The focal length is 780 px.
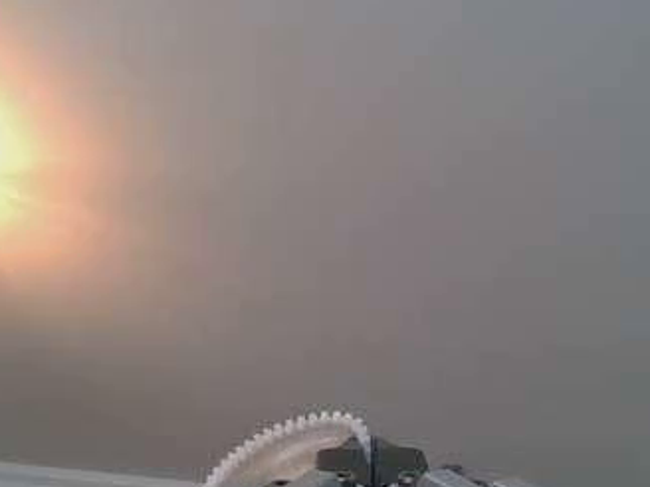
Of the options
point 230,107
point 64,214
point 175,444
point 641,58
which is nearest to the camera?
point 641,58

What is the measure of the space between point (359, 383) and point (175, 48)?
3.844 ft

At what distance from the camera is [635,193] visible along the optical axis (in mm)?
1601

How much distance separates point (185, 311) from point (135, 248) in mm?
265

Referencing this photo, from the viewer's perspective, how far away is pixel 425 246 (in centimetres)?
183.1

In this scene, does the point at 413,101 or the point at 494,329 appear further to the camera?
the point at 494,329

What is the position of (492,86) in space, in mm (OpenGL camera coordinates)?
(317, 297, -1485)

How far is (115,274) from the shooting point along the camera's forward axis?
2.141 m

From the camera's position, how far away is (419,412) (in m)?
2.367

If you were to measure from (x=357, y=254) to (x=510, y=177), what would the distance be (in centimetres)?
44.0

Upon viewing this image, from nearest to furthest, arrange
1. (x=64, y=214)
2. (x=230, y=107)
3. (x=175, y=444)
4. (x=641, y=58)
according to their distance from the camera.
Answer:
(x=641, y=58) → (x=230, y=107) → (x=64, y=214) → (x=175, y=444)

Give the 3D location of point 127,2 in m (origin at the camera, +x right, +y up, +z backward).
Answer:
(-0.376, 0.459, -1.501)

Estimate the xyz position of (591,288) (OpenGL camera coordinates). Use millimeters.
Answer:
(630, -106, -1826)

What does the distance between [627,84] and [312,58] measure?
587mm

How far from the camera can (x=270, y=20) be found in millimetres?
1470

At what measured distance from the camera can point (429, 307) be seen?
6.543 feet

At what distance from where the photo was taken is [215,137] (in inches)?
67.29

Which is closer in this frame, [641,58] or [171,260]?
[641,58]

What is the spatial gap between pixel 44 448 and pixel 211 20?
2234 millimetres

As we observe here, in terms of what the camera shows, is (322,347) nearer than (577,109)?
No

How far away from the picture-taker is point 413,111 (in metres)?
1.561

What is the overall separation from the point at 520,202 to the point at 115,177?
93.9 cm

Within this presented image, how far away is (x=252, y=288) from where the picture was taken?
2.071 m
